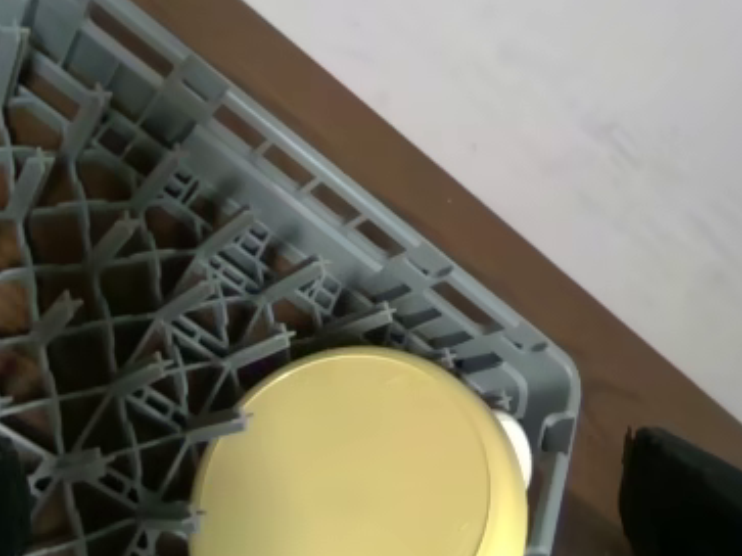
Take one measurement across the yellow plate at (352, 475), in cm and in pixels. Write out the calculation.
Actual span ≈ 17.8 cm
Opposite edges: (197, 472), (528, 472)
Span in the image = 528 − 197 = 331 px
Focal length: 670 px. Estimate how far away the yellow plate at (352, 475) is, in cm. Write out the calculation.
Distance from the camera = focal length × actual span / span in the image = 670 × 17.8 / 331 = 36.0 cm
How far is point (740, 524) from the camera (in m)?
0.069
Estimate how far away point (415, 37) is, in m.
0.531
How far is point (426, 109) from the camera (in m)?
0.582
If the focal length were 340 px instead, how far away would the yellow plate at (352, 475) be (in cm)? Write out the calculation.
Distance from the camera = focal length × actual span / span in the image = 340 × 17.8 / 331 = 18.3 cm
